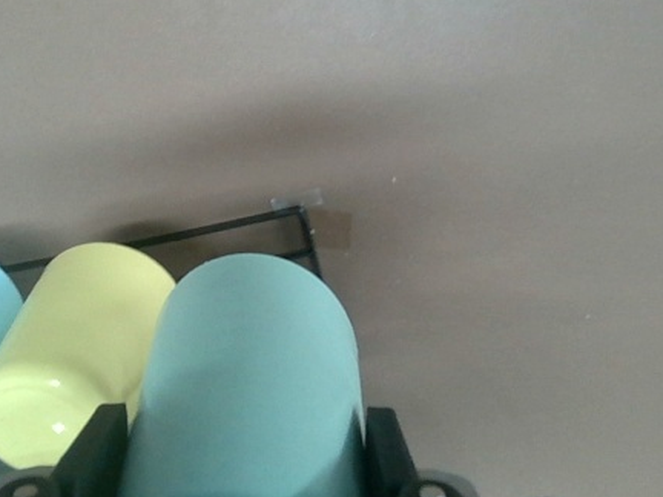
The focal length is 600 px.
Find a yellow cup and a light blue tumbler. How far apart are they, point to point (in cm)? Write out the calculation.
Yellow cup: pixel (72, 355), depth ≈ 22.3 cm
Light blue tumbler: pixel (243, 491), depth ≈ 11.1 cm
Difference in the image plane ≈ 7.3 cm
Depth difference = 22.3 - 11.1 = 11.2 cm
Straight-line distance = √(difference in the image plane² + depth difference²) = √(7.3² + 11.2²) = 13.4 cm
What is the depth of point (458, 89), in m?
0.332
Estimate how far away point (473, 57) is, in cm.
32.7
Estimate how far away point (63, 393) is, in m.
0.215
